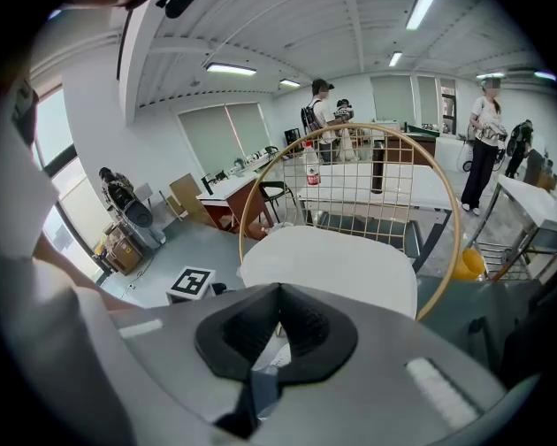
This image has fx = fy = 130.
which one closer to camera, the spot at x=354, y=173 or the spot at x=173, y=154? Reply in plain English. For the spot at x=354, y=173 versus the spot at x=173, y=154, closer to the camera is the spot at x=354, y=173.
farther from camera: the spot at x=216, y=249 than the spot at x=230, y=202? yes
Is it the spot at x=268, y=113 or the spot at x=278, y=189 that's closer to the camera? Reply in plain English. In this photo, of the spot at x=268, y=113 and the spot at x=278, y=189, the one closer to the camera is the spot at x=278, y=189.
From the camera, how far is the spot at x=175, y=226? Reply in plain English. The camera is separated from the spot at x=175, y=226 by 223 cm.
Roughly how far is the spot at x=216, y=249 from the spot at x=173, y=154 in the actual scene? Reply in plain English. Between the spot at x=216, y=249 and the spot at x=173, y=154, the distance is 286 cm.
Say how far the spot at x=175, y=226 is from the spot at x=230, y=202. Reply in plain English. The estimated distance from the spot at x=230, y=202 to the spot at x=175, y=226 is 202 cm.
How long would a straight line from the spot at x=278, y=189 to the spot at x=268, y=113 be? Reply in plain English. The segment joining the spot at x=278, y=189 and the spot at x=268, y=113 has a length of 543 cm.
